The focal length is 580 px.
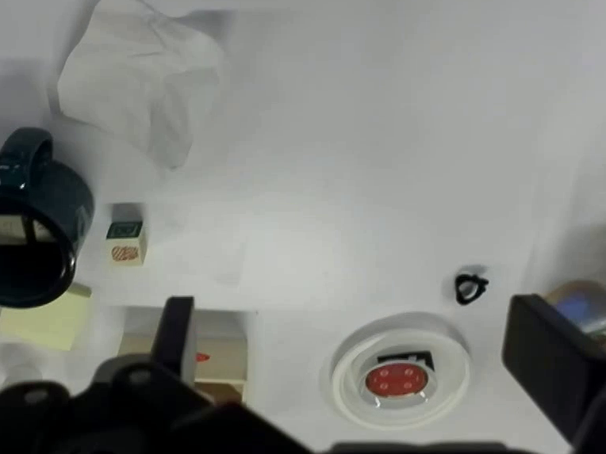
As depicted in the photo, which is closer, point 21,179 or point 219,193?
point 21,179

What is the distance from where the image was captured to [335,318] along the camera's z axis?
608 mm

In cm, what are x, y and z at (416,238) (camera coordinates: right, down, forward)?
(10.6, 1.1, 56.6)

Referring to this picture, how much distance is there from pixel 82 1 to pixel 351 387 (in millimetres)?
471

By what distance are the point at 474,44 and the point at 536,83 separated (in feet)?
0.212

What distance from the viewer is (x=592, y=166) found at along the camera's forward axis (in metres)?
0.543

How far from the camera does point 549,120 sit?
51.7cm

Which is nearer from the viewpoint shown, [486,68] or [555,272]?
[486,68]

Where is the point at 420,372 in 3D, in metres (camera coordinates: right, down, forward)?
(0.125, 0.158, 0.640)

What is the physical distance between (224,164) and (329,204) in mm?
103

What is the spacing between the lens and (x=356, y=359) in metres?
0.633

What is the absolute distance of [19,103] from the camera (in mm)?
468

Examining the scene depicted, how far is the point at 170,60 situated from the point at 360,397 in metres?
0.422

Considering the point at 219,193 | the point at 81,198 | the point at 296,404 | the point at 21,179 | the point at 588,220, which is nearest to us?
the point at 21,179

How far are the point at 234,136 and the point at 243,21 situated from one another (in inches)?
3.73

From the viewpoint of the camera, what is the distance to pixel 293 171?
20.48 inches

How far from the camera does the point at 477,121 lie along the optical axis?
51.2 centimetres

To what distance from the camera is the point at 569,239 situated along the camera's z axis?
581 millimetres

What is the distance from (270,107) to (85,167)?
0.565 feet

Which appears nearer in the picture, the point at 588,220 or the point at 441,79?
the point at 441,79

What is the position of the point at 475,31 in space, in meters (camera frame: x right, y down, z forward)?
(0.132, -0.152, 0.473)

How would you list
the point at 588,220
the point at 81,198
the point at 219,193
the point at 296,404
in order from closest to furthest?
the point at 81,198 < the point at 219,193 < the point at 588,220 < the point at 296,404

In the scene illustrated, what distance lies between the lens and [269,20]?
454mm
